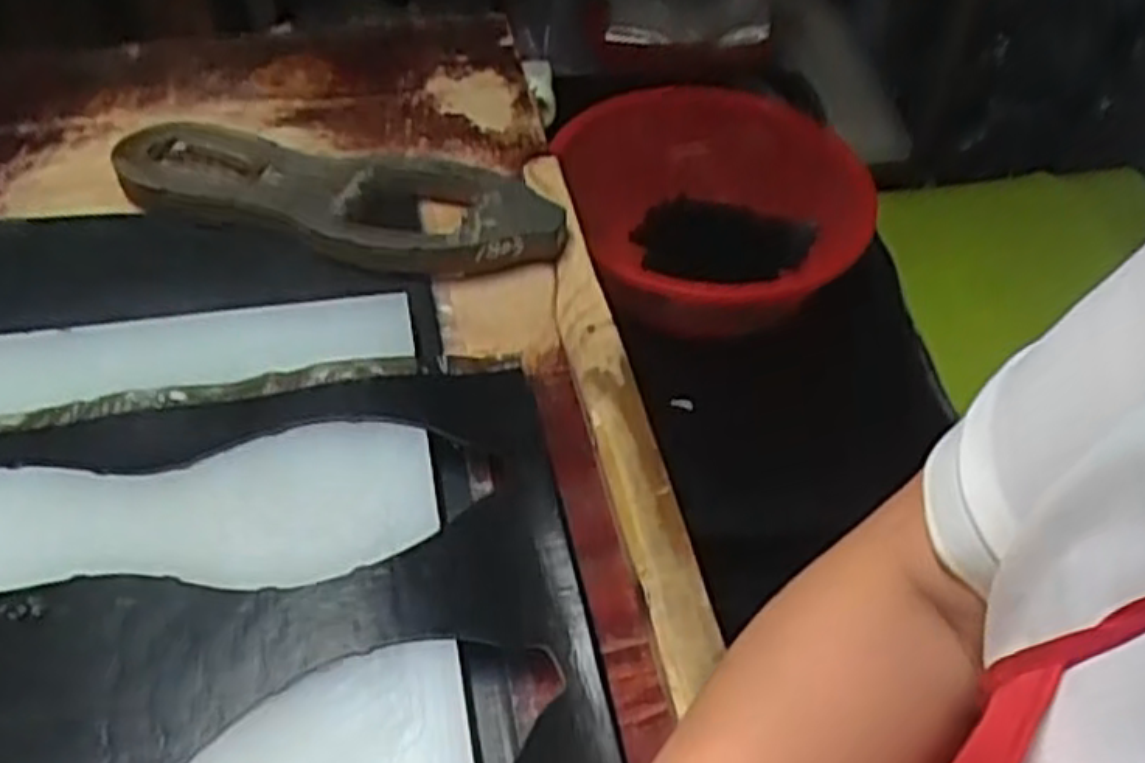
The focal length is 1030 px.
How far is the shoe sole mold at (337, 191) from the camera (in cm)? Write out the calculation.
Edges: (113, 170), (567, 237)
Physical size ≈ 31.2 cm
Size in pixels = sqrt((567 - 113)^2 + (237 - 170)^2) = 459 px
Depth = focal length * physical size / size in pixels = 1030 * 31.2 / 459 = 70.0 cm
